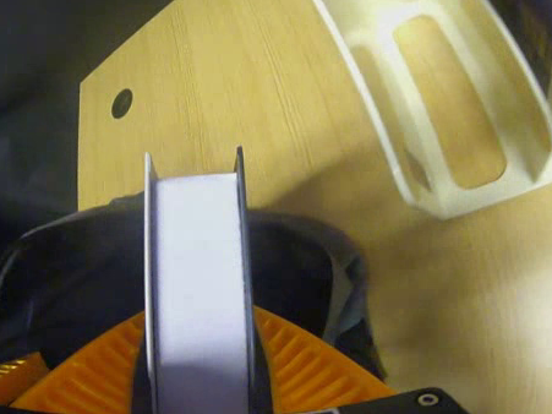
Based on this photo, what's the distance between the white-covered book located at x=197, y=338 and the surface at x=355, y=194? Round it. 27 cm.
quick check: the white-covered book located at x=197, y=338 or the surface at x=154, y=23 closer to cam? The white-covered book located at x=197, y=338.
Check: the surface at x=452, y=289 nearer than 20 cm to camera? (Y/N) N.
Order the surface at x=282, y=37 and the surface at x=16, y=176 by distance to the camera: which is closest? The surface at x=282, y=37.
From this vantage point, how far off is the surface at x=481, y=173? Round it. 30 cm.
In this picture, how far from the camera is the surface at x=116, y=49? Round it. 62 cm.
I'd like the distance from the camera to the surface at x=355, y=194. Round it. 36 cm.
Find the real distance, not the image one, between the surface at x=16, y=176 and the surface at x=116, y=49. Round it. 48 cm.
